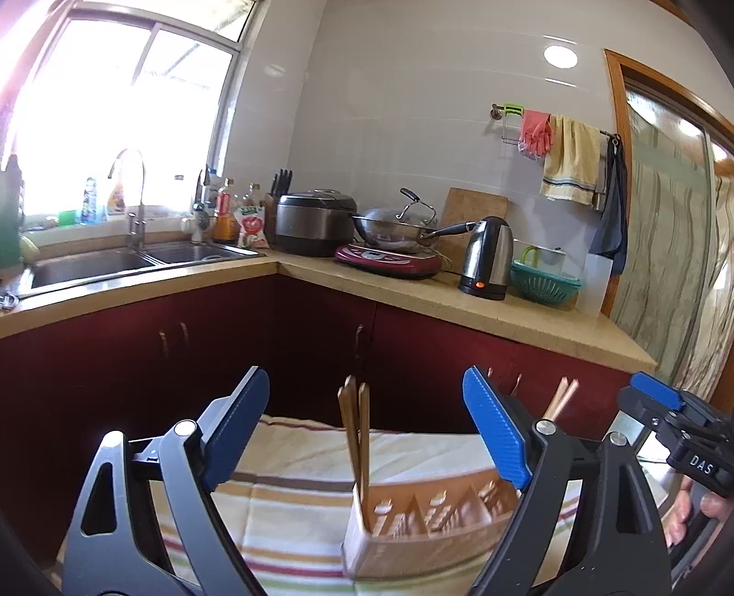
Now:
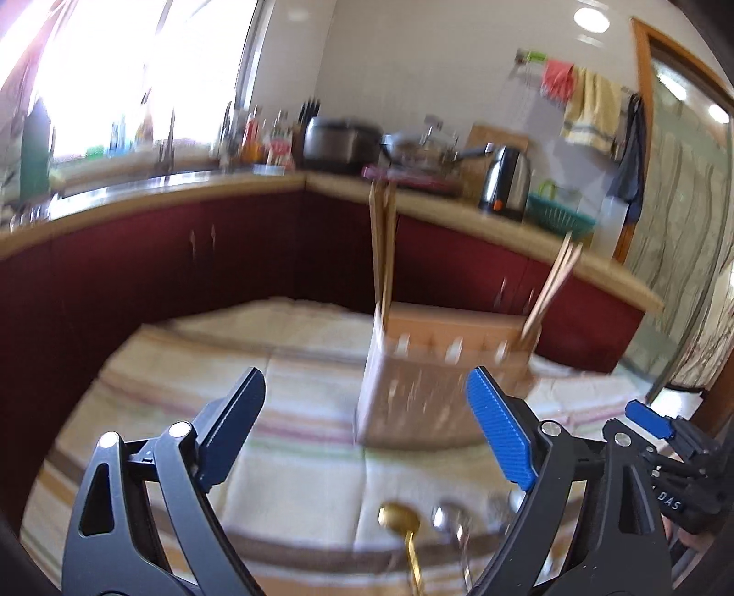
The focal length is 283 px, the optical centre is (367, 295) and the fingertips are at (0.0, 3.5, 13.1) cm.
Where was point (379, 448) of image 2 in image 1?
[369, 580]
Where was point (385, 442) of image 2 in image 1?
[375, 574]
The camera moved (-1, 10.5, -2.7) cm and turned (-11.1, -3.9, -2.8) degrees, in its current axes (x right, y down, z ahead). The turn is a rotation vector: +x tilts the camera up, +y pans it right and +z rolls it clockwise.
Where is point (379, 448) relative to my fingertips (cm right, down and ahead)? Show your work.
Match in image 1: (369, 580)
Lens distortion: too large to triangulate
Depth ≈ 27.2 cm
Right of the camera ≈ 1.3 cm
Down from the camera ≈ 16.4 cm
Offset = (right, down, depth) - fingertips = (1.3, 16.4, 27.2) - (0.0, 3.5, 13.1) = (1.3, 12.9, 14.1) cm
Between the fingers? no
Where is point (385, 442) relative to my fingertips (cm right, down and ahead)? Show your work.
Match in image 1: (375, 574)
Lens distortion: too large to triangulate
Depth ≈ 26.6 cm
Right of the camera ≈ 1.9 cm
Down from the camera ≈ 15.3 cm
Offset = (right, down, depth) - fingertips = (1.9, 15.3, 26.6) - (0.0, 3.5, 13.1) = (1.9, 11.8, 13.5) cm
Between the fingers? no
